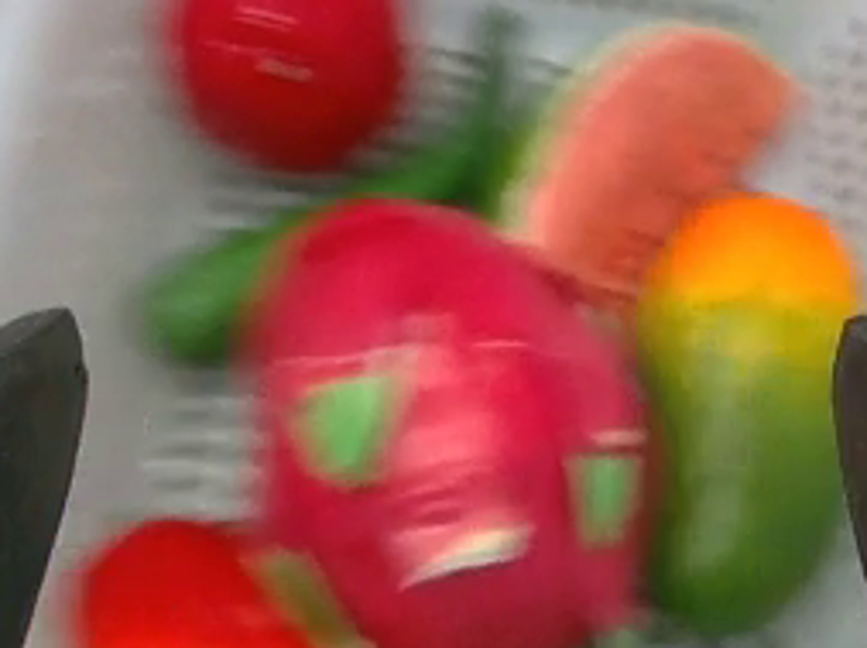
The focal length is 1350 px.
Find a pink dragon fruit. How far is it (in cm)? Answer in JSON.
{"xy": [423, 502], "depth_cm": 27.7}
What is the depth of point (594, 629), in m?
0.297
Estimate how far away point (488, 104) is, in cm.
41.7
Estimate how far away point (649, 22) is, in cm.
46.4
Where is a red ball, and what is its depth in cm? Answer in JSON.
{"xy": [289, 32], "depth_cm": 35.3}
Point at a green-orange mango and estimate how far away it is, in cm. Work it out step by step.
Location: (748, 365)
Edge pixels: (723, 632), (757, 192)
Span in the image = √((757 - 723)² + (632 - 192)²) = 441 px
Real span ≈ 12.0 cm
Depth = focal length × real span / span in the image = 1350 × 12.0 / 441 = 36.7 cm
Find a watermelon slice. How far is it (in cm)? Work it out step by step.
Location: (645, 142)
Edge pixels: (562, 85), (707, 200)
Span in the image = √((707 - 562)² + (200 - 85)²) = 185 px
Real span ≈ 5.4 cm
Depth = focal length × real span / span in the image = 1350 × 5.4 / 185 = 39.4 cm
